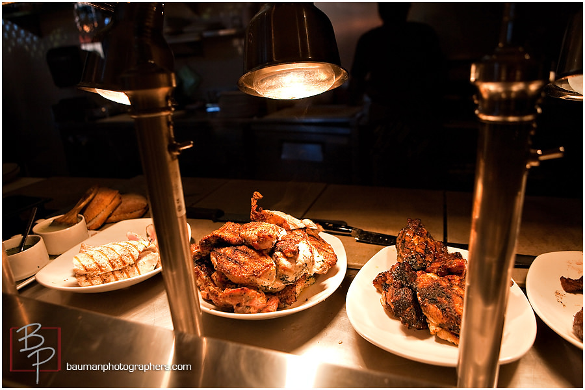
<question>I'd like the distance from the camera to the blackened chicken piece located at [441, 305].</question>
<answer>679 millimeters.</answer>
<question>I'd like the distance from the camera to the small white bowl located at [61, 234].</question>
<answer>1034 millimeters.</answer>
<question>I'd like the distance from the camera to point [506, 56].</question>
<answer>425 millimeters.</answer>
